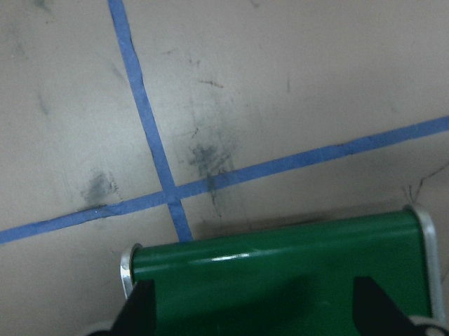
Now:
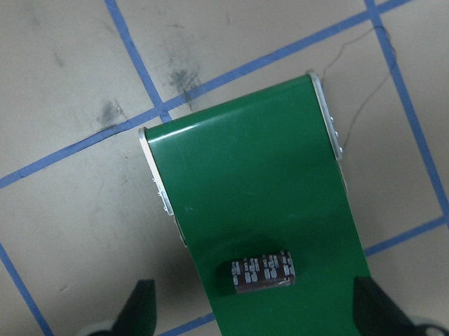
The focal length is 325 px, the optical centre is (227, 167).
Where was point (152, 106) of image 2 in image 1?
[160, 189]
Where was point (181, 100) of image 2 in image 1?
[201, 187]
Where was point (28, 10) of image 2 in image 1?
[12, 32]
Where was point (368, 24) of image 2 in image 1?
out of view
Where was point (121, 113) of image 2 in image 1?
[115, 191]
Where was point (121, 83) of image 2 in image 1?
[122, 150]
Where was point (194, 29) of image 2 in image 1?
[237, 91]
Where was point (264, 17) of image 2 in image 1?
[343, 90]
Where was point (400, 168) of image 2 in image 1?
out of view
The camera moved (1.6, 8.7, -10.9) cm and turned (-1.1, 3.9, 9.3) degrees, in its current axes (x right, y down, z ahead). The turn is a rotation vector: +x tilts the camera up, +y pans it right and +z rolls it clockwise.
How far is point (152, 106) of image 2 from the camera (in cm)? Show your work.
In image 1: (160, 189)
Lens distortion: small
Corrected for the turn = (160, 189) rotated by (1.1, -3.9, -9.3) degrees = (141, 196)
Disparity in y = 196 - 106 = 90 px
Pixels from centre = 196 - 167 = 29 px
Depth = (focal length * move down - pixels from centre * move ahead) / disparity = (325 * 8.7 - 29 * (-10.9)) / 90 = (2827.5 - (-316.1)) / 90 = 3143.6 / 90 = 34.9 cm
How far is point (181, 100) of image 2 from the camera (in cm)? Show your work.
In image 1: (201, 187)
Lens distortion: small
Corrected for the turn = (201, 187) rotated by (1.1, -3.9, -9.3) degrees = (182, 187)
Disparity in y = 187 - 100 = 87 px
Pixels from centre = 187 - 167 = 20 px
Depth = (focal length * move down - pixels from centre * move ahead) / disparity = (325 * 8.7 - 20 * (-10.9)) / 87 = (2827.5 - (-218)) / 87 = 3045.5 / 87 = 35.0 cm
